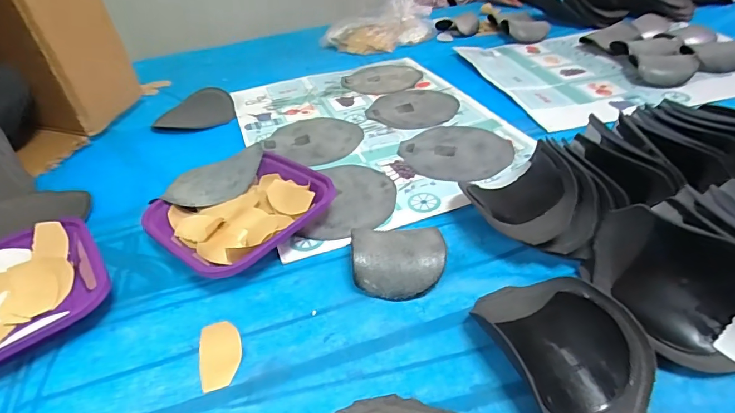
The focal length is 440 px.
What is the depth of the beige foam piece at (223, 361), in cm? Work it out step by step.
Opposite edges: (220, 321), (219, 389)
Physical size: about 6.1 cm
Size in pixels = sqrt((220 - 219)^2 + (389 - 321)^2) = 68 px
Distance = focal length * physical size / size in pixels = 440 * 6.1 / 68 = 39.5 cm
